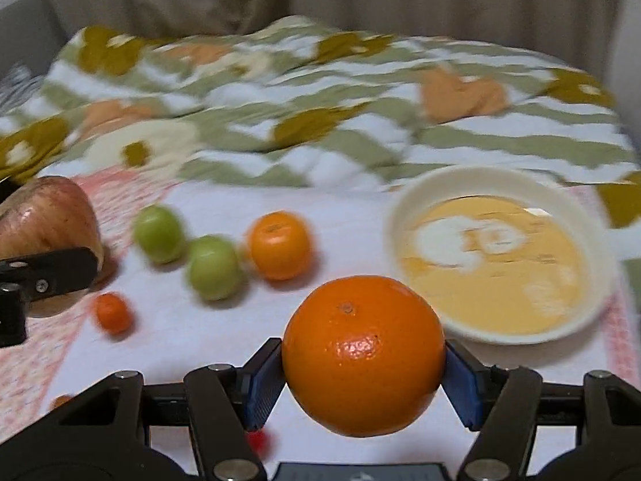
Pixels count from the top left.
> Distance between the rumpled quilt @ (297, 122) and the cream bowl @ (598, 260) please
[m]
around 0.670 m
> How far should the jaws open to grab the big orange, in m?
around 0.048 m
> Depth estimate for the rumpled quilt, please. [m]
around 0.845 m
